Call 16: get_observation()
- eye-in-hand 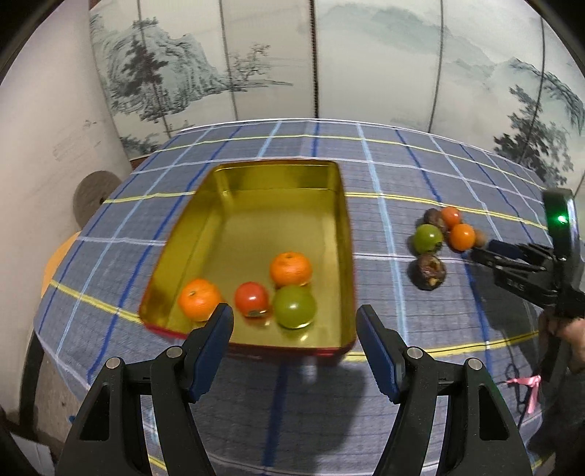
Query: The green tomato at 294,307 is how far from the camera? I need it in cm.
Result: 17.3
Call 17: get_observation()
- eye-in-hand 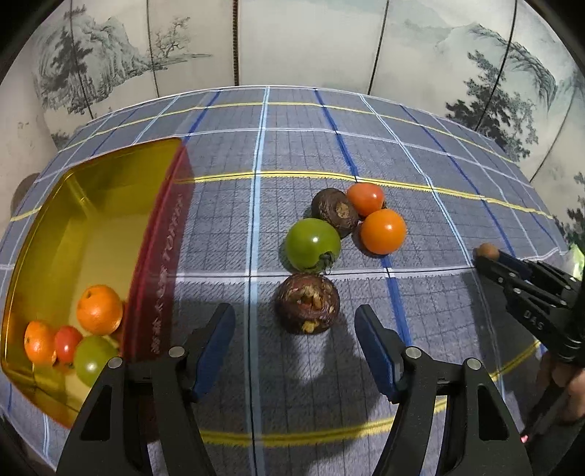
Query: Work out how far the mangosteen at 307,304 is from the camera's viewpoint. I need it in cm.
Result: 12.1
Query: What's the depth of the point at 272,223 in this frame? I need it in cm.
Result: 18.2
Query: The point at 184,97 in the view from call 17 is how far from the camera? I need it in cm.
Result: 37.3
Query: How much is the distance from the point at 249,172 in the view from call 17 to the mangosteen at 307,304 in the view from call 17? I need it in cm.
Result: 15.4
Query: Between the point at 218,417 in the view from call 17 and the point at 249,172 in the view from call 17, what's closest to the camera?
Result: point at 218,417 in the view from call 17
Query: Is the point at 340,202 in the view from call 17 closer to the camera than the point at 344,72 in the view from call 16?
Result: yep
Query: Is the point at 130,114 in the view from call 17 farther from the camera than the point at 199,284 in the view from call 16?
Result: yep
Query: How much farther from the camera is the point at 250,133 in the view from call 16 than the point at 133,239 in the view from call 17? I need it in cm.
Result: 32.8
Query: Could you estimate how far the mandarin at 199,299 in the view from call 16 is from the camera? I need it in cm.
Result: 18.0
